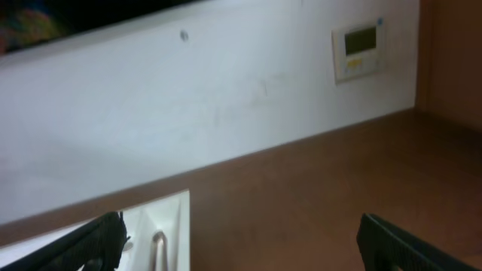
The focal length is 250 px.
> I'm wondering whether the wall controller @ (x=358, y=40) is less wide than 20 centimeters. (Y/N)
Y
